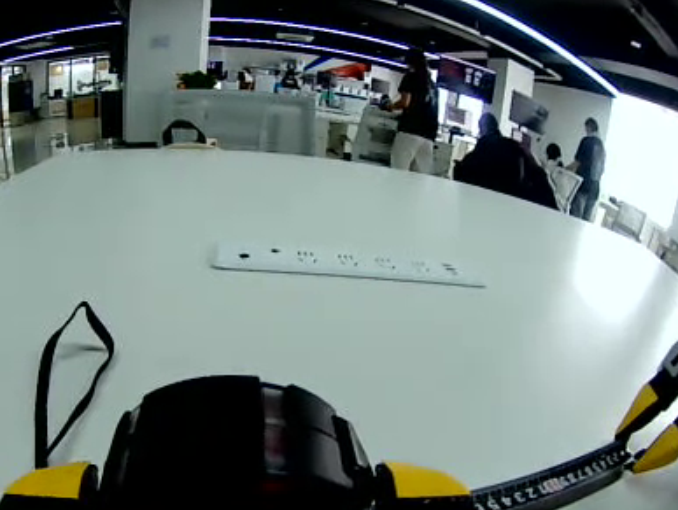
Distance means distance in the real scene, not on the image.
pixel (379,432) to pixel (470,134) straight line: 3.84 metres.
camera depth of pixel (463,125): 3.55 metres.
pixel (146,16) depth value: 3.94 metres.
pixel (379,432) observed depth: 0.19 metres.
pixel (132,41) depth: 3.99 metres.
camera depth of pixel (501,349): 0.29 metres.
